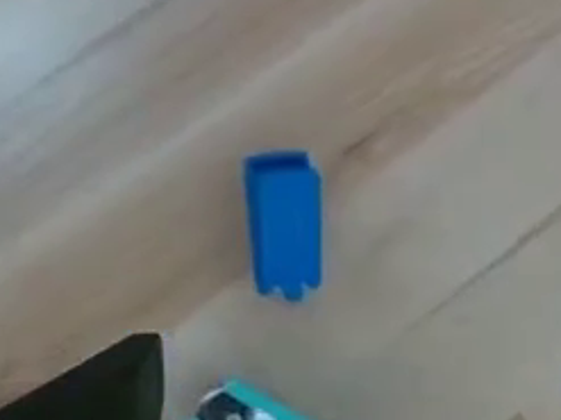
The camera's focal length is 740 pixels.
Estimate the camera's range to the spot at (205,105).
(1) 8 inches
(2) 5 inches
1
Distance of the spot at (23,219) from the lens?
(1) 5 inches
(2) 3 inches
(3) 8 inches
3
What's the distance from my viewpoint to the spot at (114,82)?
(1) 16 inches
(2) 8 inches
2
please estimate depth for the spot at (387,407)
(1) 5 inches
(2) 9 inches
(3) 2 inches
2
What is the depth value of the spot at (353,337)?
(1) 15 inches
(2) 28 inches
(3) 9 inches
3
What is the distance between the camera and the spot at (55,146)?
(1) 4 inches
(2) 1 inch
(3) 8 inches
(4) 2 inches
3
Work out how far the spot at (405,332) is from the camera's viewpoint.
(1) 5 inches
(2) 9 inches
2
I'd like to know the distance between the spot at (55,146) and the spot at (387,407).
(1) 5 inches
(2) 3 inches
1
